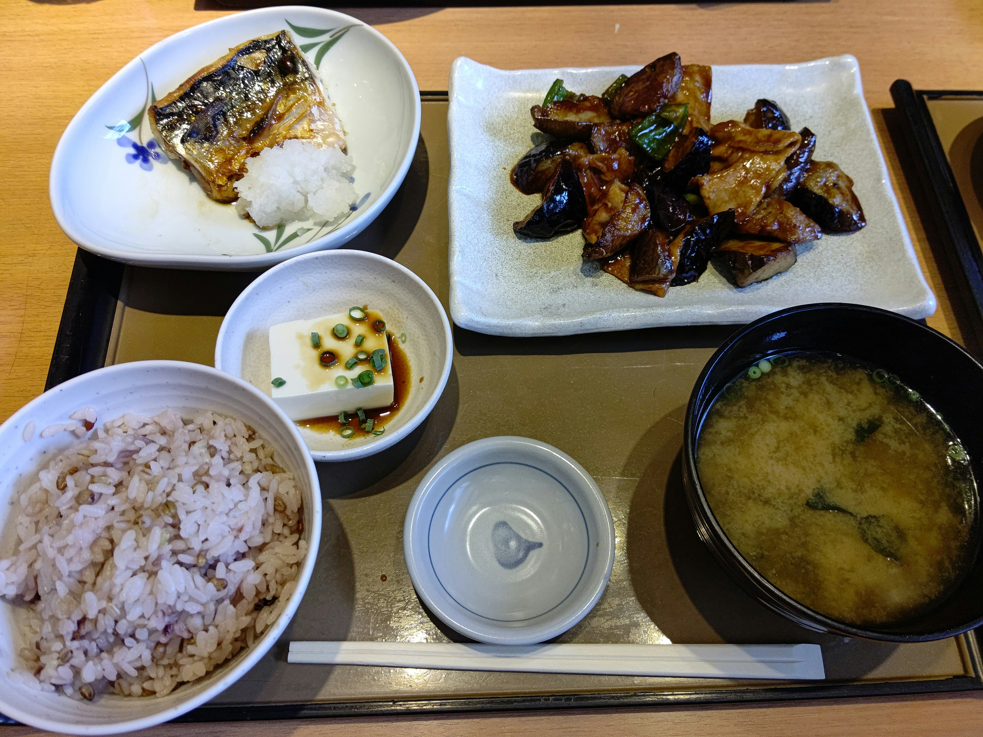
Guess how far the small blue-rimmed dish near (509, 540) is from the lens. 25 cm
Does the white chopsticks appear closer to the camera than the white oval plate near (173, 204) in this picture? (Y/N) Y
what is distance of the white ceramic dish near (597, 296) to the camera 30 cm
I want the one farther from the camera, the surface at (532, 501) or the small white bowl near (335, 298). the small white bowl near (335, 298)
